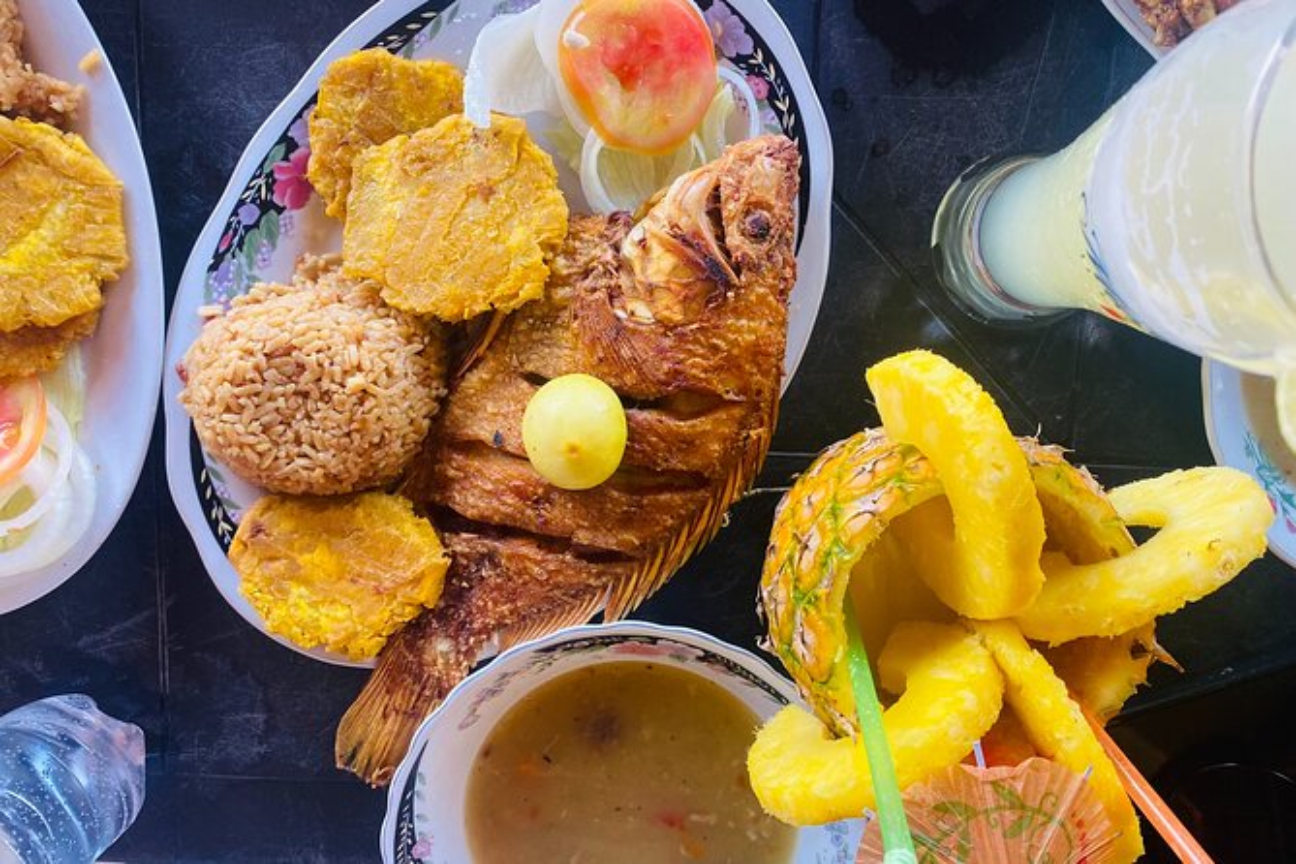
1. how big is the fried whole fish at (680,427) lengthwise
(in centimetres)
28.0cm
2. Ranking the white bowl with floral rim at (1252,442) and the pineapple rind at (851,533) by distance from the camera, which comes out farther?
the white bowl with floral rim
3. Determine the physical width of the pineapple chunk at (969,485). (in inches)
1.3in
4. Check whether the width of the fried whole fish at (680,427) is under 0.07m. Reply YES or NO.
NO
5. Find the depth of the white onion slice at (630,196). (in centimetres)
68.5cm
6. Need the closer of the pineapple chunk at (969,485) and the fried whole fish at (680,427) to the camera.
the pineapple chunk
